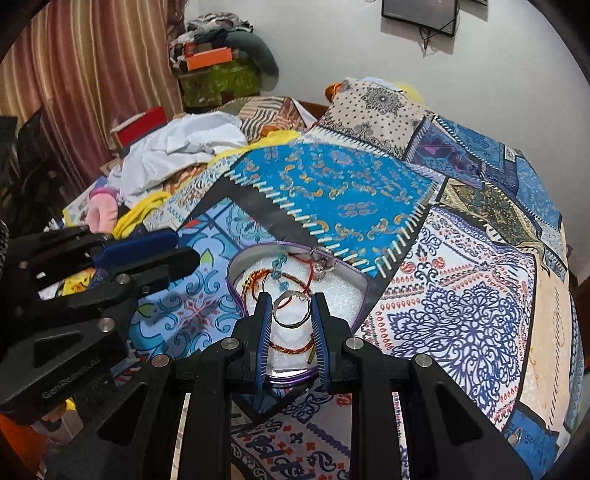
Query: For my depth test, please say which of the surface at [348, 414] and the surface at [411, 245] is the farther object.
Result: The surface at [411, 245] lies farther out.
Query: Based on this photo, what's the distance between the surface at [412, 138] and the surface at [248, 383] (millimeters)?
Result: Approximately 558 millimeters.
Query: Tell me the distance between the camera and the surface at [412, 138]. I need it in millimeters.
Result: It's 431 millimeters away.
Query: ok so the surface at [248, 383] and the surface at [465, 293], which one is further away from the camera in this shot
Result: The farther one is the surface at [465, 293].
Query: What's the range from the camera to the surface at [193, 76] (millimeters)?
Result: Depth: 1094 millimeters.
Query: What's the depth of the surface at [433, 280] in this frame (millimeters)?
Result: 183 millimeters.
Query: The surface at [193, 76] and the surface at [433, 280]: distance (millimeters)?
Result: Straight line: 1628 millimeters.
